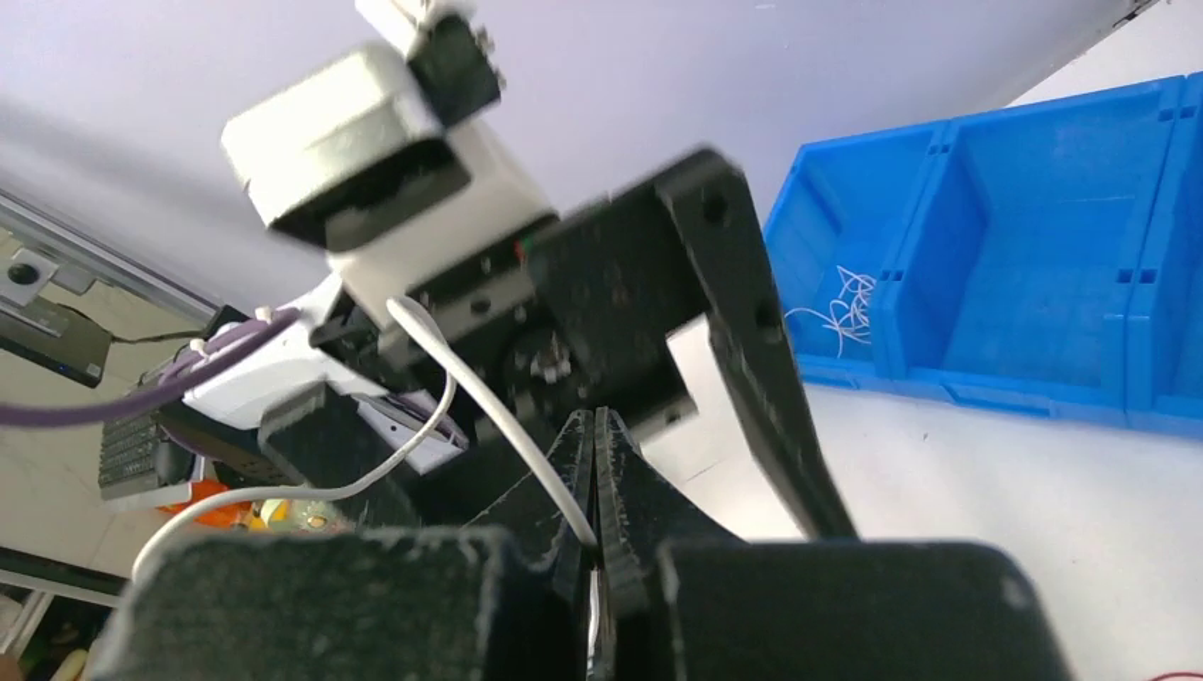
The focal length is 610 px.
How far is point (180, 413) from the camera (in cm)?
38.8
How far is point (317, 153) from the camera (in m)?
0.13
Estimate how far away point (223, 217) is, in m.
0.68
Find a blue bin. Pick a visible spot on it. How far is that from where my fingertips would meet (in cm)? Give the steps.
Where the fingertips would meet: at (597, 419), depth ~ 14.9 cm
Blue bin: at (841, 213), depth ~ 67.9 cm
Forward = object depth - fingertip depth = 67.9 - 14.9 = 53.0 cm
Right of the fingertips ~ 26.8 cm
Down from the fingertips ~ -16.5 cm
Distance = sqrt(forward**2 + right**2 + down**2) = sqrt(53.0**2 + 26.8**2 + (-16.5)**2) = 61.6 cm
